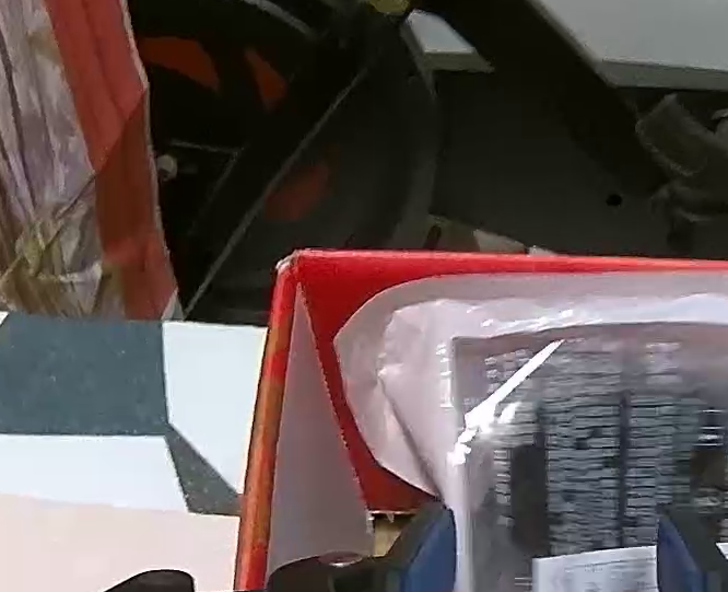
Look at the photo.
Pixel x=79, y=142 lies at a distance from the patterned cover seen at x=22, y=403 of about 26.4 centimeters.
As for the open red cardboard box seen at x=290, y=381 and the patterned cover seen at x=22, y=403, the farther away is the patterned cover.
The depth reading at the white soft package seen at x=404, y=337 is 19.9 centimeters.
